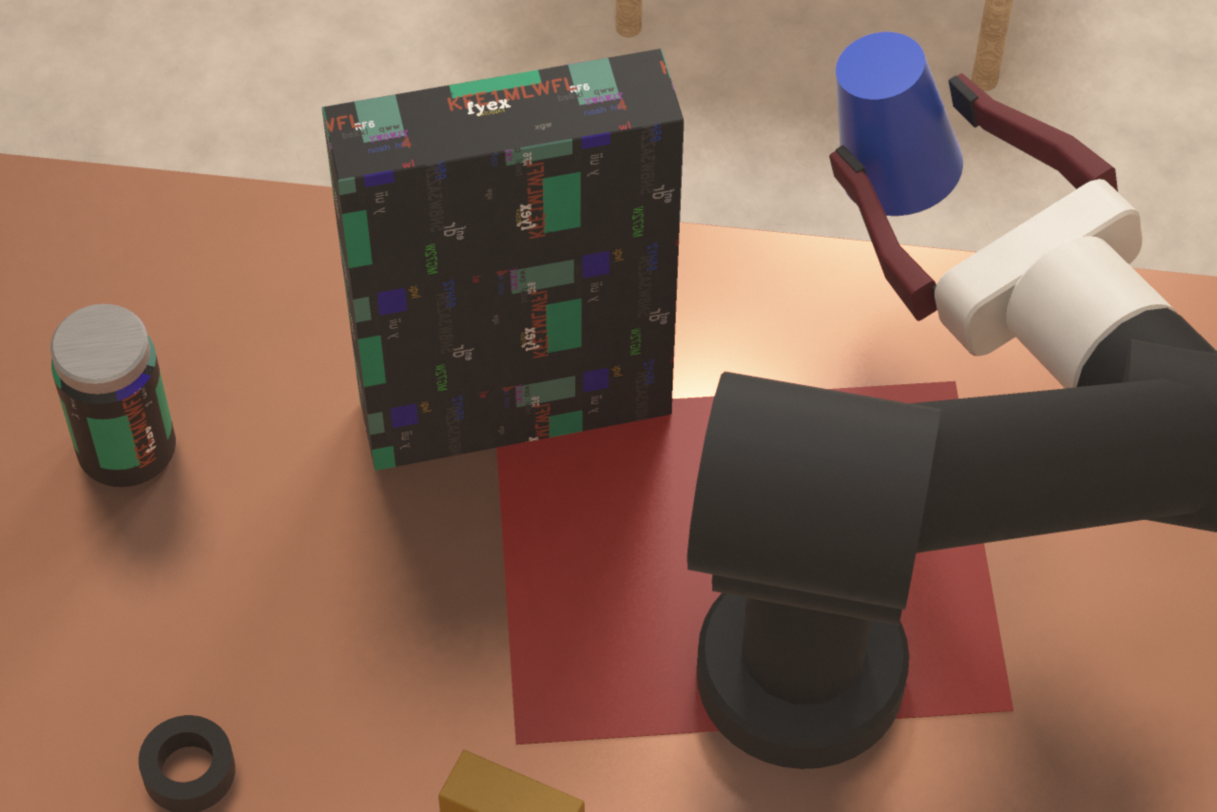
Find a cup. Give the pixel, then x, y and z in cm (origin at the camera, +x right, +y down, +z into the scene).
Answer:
(897, 123), at (16.9, -16.6, 161.1)

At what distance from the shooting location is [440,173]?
1.49 meters

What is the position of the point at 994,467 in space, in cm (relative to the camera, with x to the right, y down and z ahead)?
(18.4, 2.9, 130.7)

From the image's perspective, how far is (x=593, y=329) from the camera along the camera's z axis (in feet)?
5.40

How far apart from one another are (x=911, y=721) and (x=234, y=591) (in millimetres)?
416

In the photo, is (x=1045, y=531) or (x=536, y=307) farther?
(x=536, y=307)

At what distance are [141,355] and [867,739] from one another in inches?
19.00

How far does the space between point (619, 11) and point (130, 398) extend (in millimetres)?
1349

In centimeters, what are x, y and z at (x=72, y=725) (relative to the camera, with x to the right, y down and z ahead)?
(-31.6, 18.8, 162.4)

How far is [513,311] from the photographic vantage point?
5.286ft

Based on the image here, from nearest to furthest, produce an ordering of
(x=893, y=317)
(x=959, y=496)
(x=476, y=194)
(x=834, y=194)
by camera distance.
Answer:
(x=959, y=496), (x=476, y=194), (x=893, y=317), (x=834, y=194)

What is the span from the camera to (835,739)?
1.58 metres

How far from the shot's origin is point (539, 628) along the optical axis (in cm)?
165.9

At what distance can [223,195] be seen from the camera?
184.1 cm

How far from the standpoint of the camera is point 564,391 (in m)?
1.69

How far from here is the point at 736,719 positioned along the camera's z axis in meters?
1.59

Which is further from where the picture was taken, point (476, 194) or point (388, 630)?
point (388, 630)

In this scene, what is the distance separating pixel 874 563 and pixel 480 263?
408mm
